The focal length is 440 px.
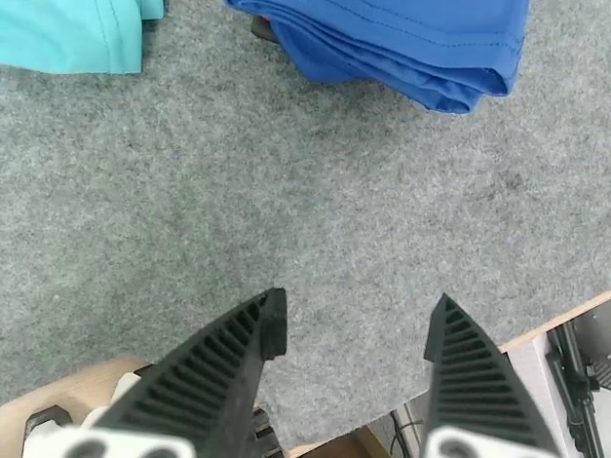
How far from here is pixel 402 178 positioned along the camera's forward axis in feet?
0.89

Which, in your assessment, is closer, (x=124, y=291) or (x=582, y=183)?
(x=124, y=291)

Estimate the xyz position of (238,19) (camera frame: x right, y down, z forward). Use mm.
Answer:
(-37, -114, 242)

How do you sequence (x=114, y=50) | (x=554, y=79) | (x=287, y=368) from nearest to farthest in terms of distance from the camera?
(x=114, y=50), (x=287, y=368), (x=554, y=79)

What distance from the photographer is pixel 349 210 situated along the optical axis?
26.3 cm

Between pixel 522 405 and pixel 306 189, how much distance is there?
0.605 ft

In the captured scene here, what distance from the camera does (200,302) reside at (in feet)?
0.81

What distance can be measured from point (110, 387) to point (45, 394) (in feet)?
0.10

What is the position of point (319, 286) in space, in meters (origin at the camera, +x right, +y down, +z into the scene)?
(0.008, 0.034, 0.260)

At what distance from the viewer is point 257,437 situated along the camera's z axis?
10.17 inches

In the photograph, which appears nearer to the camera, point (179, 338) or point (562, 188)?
point (179, 338)

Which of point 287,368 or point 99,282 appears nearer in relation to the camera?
point 99,282

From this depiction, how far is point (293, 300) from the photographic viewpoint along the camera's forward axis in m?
0.26

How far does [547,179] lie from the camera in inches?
11.65

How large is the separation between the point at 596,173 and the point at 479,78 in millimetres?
160

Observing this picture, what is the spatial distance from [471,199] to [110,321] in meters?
0.23

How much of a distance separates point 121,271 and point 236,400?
0.546 ft

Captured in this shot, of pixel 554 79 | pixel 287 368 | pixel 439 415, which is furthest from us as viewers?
pixel 554 79

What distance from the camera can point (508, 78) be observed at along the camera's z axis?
0.20 metres

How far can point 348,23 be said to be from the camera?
0.20 meters

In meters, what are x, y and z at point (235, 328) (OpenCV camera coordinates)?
(-0.018, 0.025, 0.111)

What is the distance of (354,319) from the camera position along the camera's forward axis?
0.27 m
